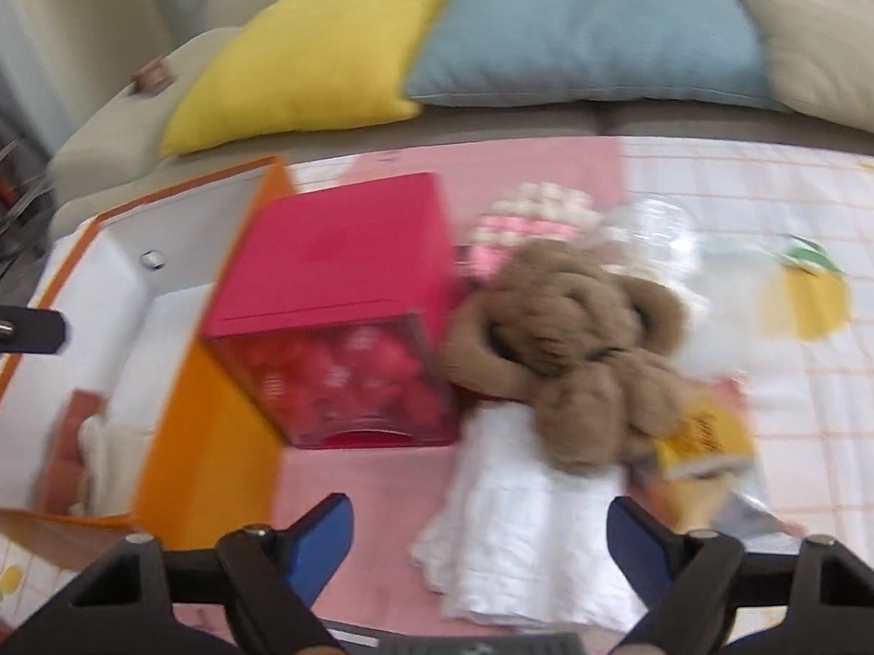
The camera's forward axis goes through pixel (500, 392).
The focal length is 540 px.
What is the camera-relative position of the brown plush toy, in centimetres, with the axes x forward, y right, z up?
[25.8, 4.5, 1.2]
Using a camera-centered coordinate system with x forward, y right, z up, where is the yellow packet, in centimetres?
[25.2, 10.9, -3.5]
